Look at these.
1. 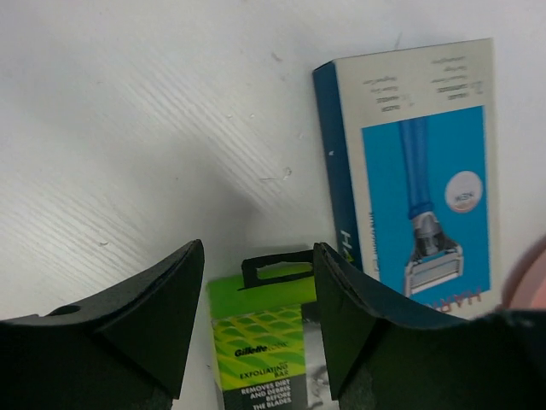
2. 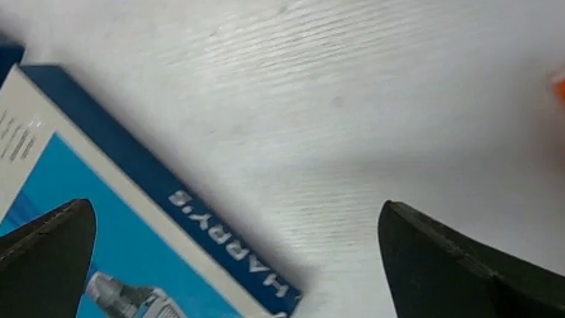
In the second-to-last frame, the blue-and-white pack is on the right.
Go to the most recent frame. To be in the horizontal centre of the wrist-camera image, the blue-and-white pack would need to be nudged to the right.
